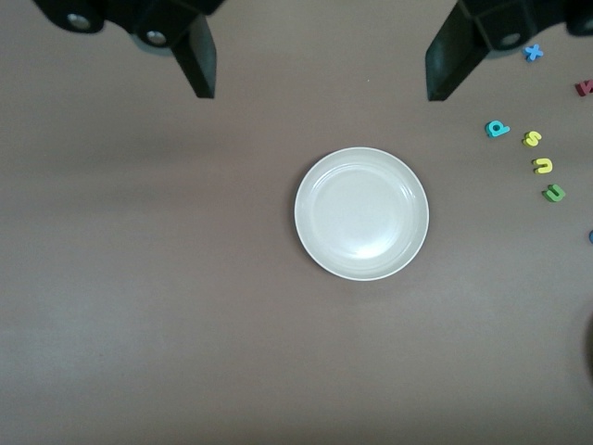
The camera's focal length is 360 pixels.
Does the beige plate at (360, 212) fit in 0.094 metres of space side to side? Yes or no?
No
